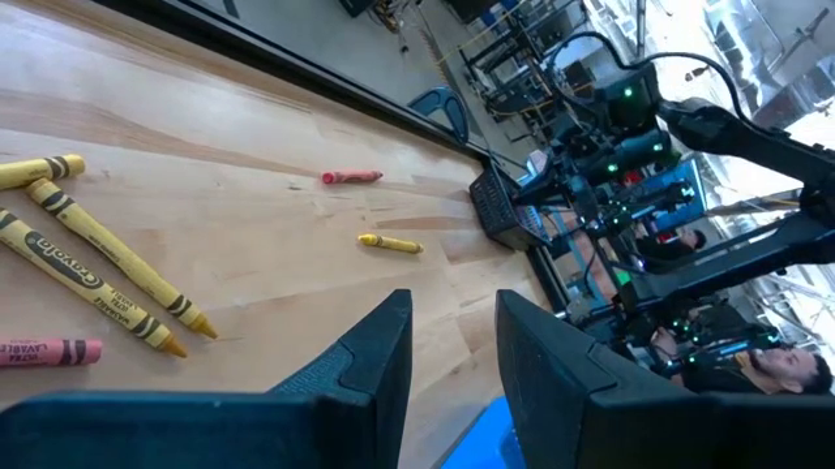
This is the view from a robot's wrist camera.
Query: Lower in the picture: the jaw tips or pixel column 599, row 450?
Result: In the picture, pixel column 599, row 450 appears lower than the jaw tips.
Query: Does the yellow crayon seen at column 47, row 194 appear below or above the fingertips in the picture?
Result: The yellow crayon seen at column 47, row 194 appears above the fingertips in the picture.
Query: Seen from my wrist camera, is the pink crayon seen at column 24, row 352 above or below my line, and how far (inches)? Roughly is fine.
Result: 1 inch down.
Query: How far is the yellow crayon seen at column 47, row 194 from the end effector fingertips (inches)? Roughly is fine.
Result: 7 inches.
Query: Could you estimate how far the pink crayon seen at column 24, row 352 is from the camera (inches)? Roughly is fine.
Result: 5 inches.
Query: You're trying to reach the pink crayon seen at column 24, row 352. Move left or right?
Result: Left.
